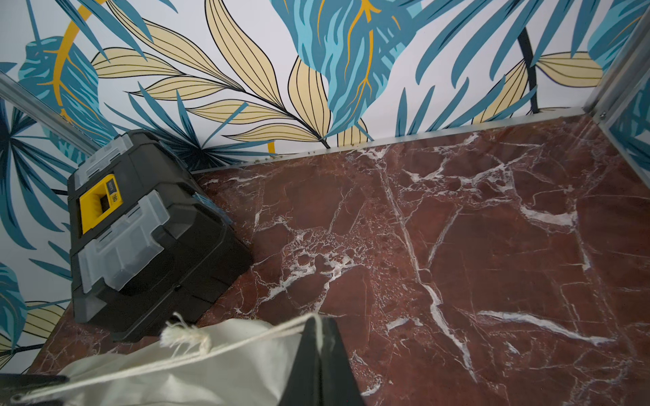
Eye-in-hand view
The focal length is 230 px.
> Estimate the camera's range to pixel (x=516, y=30). Use a full sentence.
The estimated depth of pixel (x=516, y=30) from the camera is 36.8 cm.
> I'd like the distance from the camera to pixel (x=352, y=142). Use a full sentence.
The picture puts pixel (x=352, y=142) at a depth of 57.2 cm.
> distance from camera to pixel (x=434, y=189)? Use a full sentence.
Pixel (x=434, y=189) lies at roughly 42.4 cm from the camera.
> Along the viewing direction, how far away is pixel (x=50, y=19)? Use a full sentence.
Along the camera's viewing axis, pixel (x=50, y=19) is 41.9 cm out.
> quick q: pixel (x=248, y=155) under 50 cm from the cam?
No
